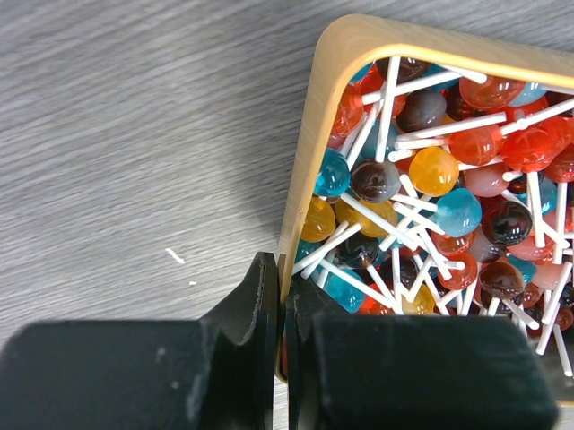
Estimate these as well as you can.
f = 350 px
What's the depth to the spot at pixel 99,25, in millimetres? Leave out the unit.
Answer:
120
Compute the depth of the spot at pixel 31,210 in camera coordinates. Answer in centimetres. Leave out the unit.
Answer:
15.4
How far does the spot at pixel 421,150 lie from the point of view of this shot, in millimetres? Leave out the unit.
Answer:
124
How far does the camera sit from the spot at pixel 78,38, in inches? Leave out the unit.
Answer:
4.8
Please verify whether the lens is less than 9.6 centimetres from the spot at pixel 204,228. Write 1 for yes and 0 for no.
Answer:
0
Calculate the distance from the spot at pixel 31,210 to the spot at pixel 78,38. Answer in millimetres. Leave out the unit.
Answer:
79
